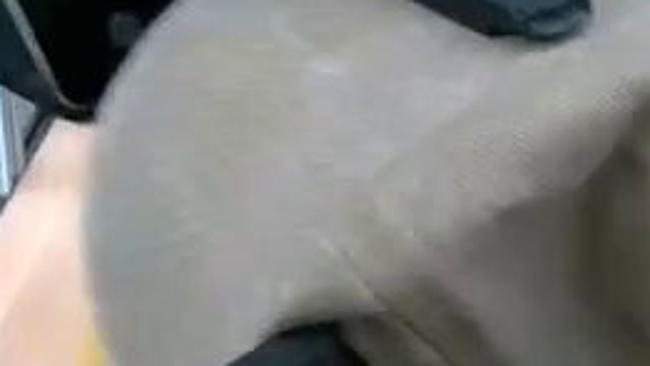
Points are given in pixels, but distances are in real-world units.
### How distant is pixel (28, 362) from pixel (489, 11)?
It's about 40.8 centimetres.

### In this picture, how far from the camera is pixel (43, 6)?
Depth: 16.8 centimetres.

### Can you tell how far pixel (489, 11) is from the camera?
Pixel (489, 11) sits about 11.9 centimetres away.

